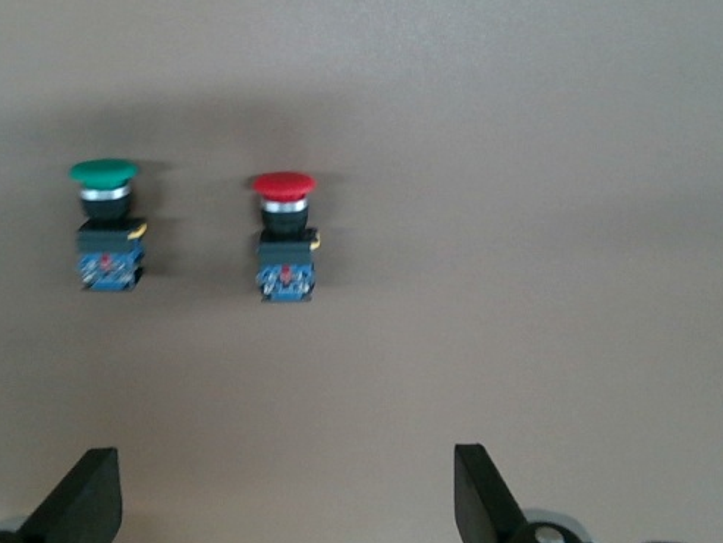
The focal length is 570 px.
Question: Is the target, the red button at (286, 237), left or right of where the fingers are?
Answer: left

Question: How much further along its pointing direction must the tool tip go to reach the level of the green-capped button at (107, 225) (millimeters)?
Answer: 201

Question: Still short of the red button at (286, 237) after the jaws advance 100 mm straight ahead?
Answer: Yes

